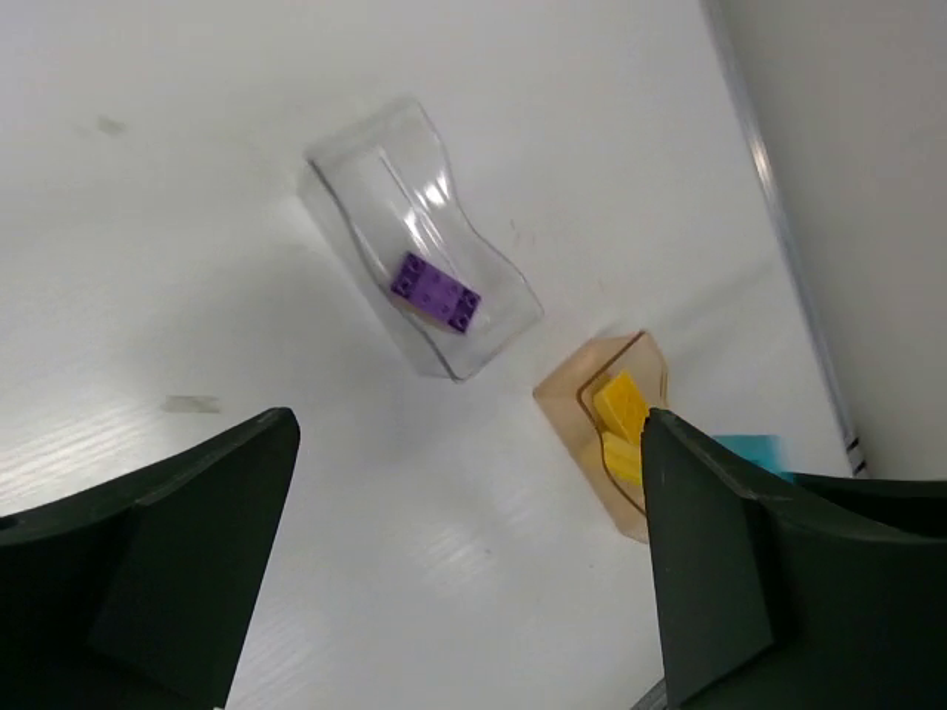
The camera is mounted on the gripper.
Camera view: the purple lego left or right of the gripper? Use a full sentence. Relative to the end effector, the purple lego falls on the left.
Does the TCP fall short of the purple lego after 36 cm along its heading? no
